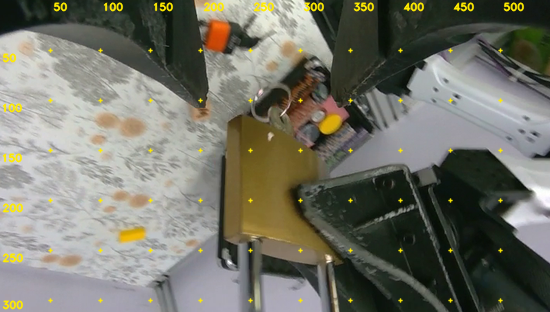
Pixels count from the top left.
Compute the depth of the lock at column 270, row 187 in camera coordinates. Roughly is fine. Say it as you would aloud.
thirteen centimetres
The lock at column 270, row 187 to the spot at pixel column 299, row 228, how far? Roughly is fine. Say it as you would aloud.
two centimetres
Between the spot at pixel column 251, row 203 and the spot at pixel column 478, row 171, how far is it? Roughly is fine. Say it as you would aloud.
twenty-five centimetres
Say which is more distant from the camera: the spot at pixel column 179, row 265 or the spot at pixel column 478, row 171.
the spot at pixel column 179, row 265
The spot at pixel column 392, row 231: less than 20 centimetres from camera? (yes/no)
yes
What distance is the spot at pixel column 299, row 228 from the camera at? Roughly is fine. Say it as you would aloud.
thirteen centimetres
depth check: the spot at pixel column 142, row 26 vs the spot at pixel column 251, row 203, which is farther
the spot at pixel column 251, row 203
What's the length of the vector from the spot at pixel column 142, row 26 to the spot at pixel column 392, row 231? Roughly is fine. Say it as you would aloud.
fifteen centimetres
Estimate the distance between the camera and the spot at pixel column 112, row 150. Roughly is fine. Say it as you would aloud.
fifty-four centimetres
